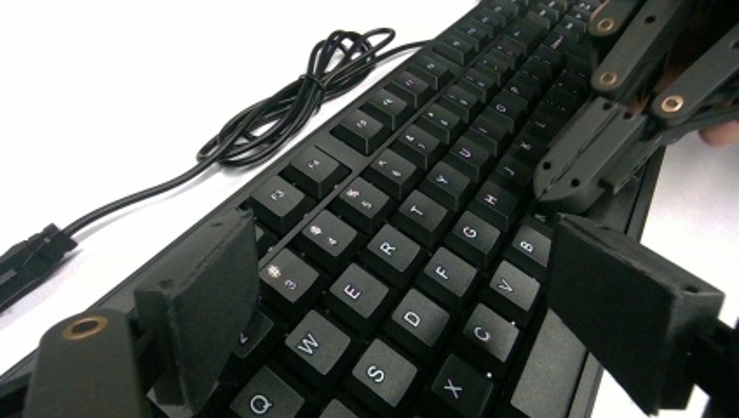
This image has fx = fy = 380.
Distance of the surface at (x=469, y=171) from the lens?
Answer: Roughly 5.9 inches.
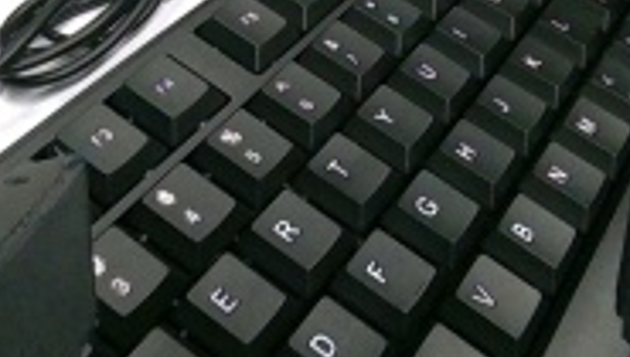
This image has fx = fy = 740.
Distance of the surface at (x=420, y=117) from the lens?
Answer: Roughly 6.5 inches.
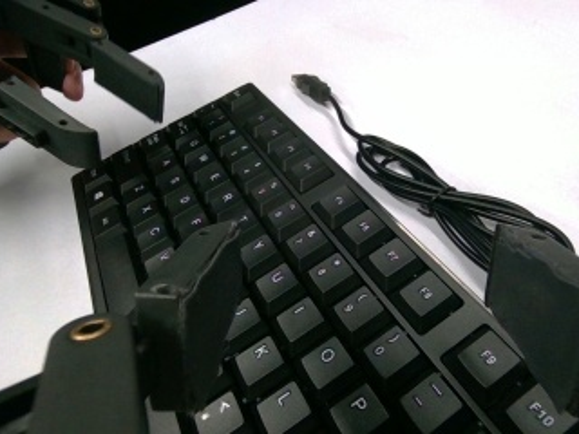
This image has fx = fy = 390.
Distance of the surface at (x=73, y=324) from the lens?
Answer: Roughly 2.6 inches.
